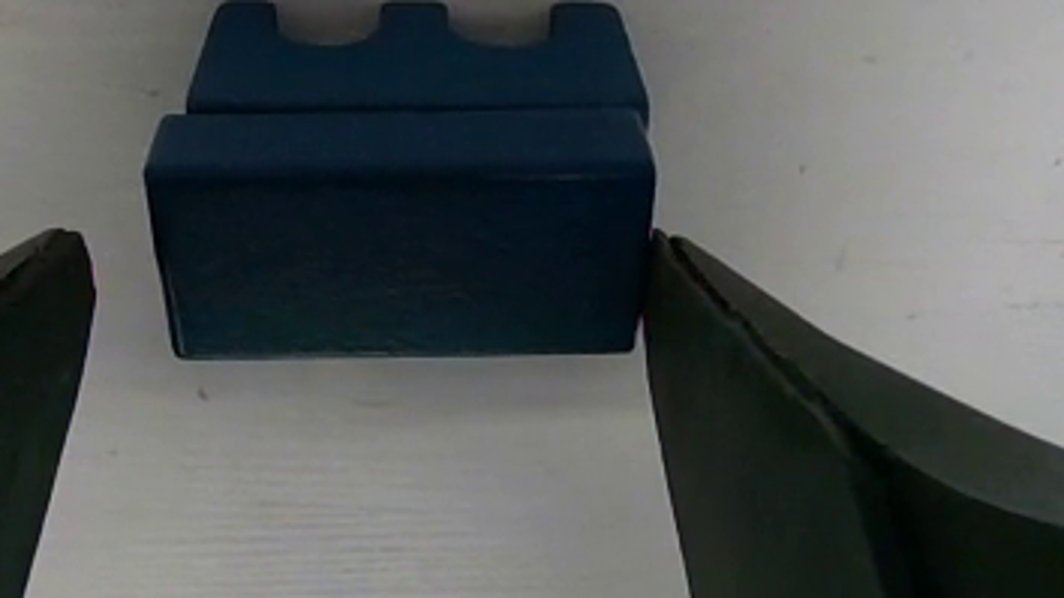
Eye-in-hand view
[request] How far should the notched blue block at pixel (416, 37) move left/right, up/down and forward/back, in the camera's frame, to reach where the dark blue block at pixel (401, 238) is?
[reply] left 0.1 in, then down 1.0 in, then back 0.8 in
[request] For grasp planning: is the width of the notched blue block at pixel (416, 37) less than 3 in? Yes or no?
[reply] yes
